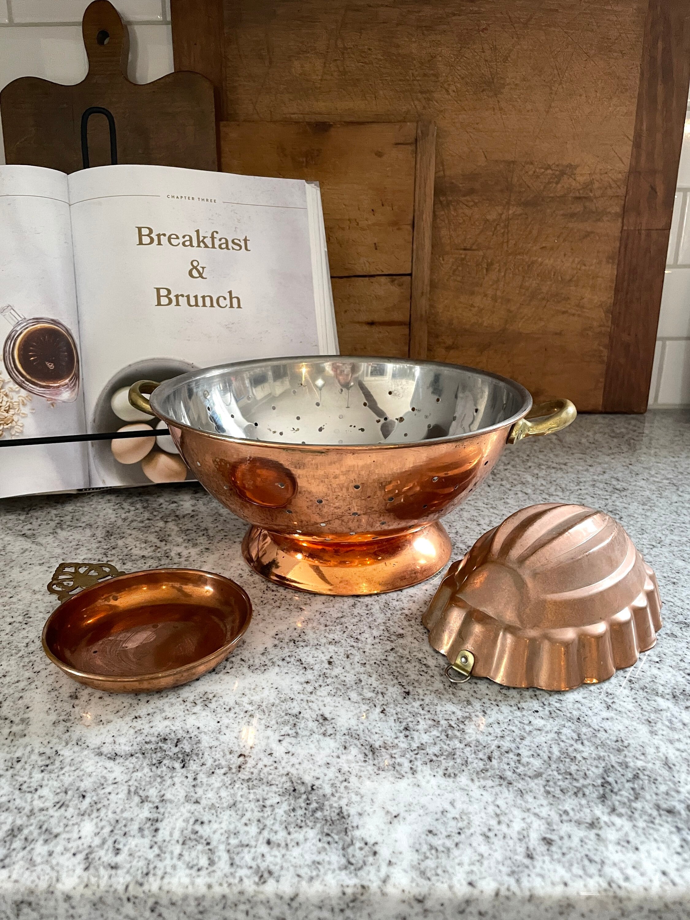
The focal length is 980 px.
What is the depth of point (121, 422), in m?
0.753
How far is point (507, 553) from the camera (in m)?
0.541
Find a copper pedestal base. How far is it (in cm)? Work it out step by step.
Position in the image: (349, 560)
Opposite edges: (247, 560), (448, 558)
Size in pixels = sqrt((448 - 247)^2 + (560 - 558)^2) = 201 px
Actual size ≈ 12.8 cm
Depth = focal length * actual size / size in pixels = 980 * 12.8 / 201 = 62.4 cm
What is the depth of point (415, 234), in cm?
89.8
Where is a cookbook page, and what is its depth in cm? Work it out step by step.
Position in the image: (181, 290)
Opposite edges: (93, 483), (242, 177)
Size in pixels = sqrt((242 - 93)^2 + (483 - 177)^2) = 340 px
Actual size ≈ 26.5 cm
Depth = focal length * actual size / size in pixels = 980 * 26.5 / 340 = 76.4 cm
